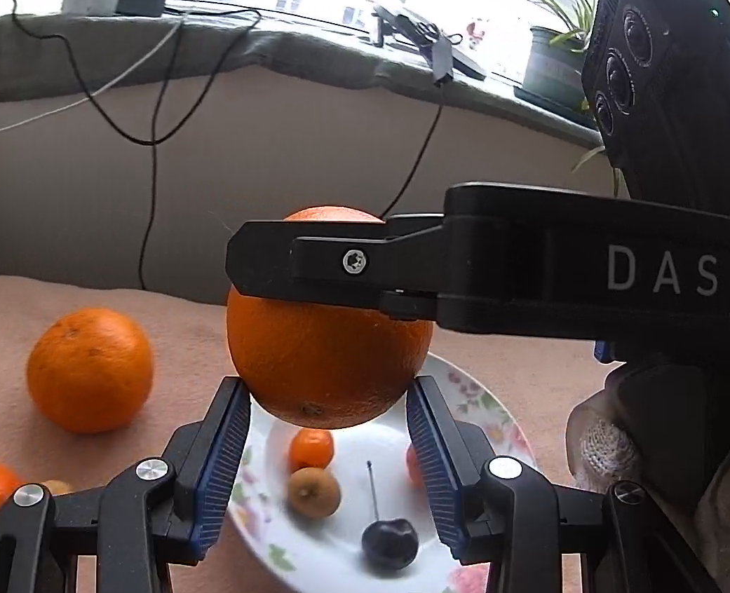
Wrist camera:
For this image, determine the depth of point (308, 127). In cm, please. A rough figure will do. 38 cm.
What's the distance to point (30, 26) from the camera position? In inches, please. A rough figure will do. 10 in.
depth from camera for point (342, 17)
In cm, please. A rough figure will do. 100 cm.
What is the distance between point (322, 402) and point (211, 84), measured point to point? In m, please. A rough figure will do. 0.33 m.
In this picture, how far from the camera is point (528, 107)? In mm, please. 437 mm.
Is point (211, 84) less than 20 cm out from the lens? No.
